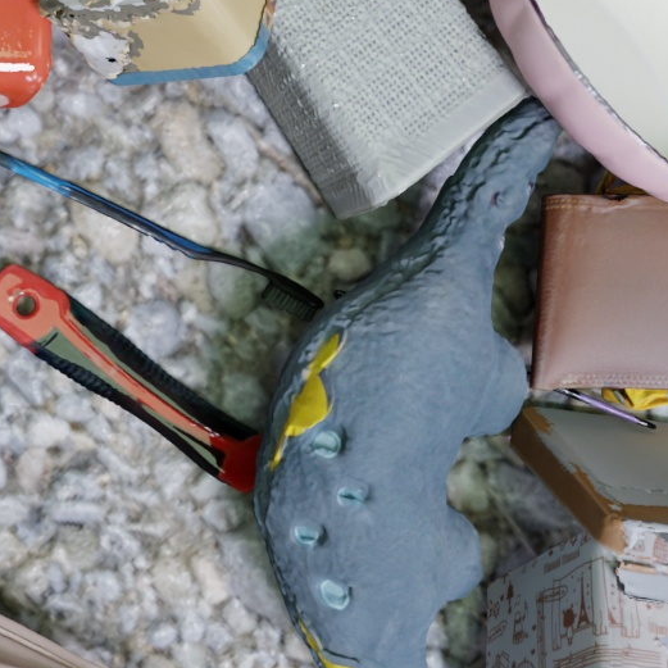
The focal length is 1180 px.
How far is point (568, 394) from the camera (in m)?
0.613
